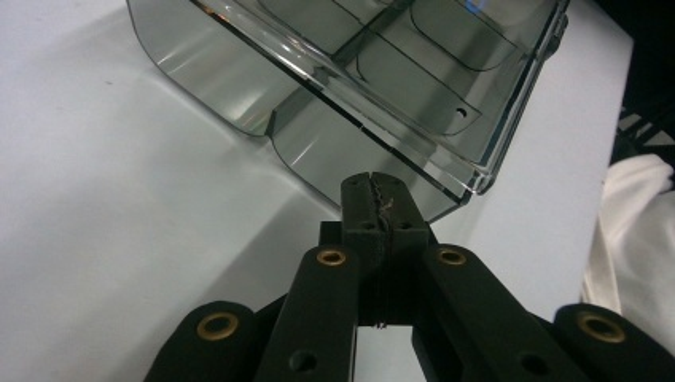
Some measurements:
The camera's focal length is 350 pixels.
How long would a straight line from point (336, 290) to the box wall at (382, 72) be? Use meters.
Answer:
~0.135 m
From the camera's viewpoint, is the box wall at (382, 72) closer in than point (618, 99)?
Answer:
yes
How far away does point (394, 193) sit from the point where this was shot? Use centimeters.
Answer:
~9.5 cm
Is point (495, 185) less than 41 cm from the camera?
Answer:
yes
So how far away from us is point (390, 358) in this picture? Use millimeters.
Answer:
~117 mm
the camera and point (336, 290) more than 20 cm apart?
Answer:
no
